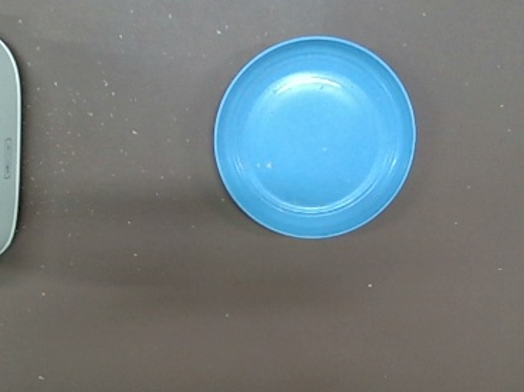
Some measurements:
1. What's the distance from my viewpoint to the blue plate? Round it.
Roughly 22 inches.
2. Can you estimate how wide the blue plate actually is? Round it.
Roughly 8 inches.
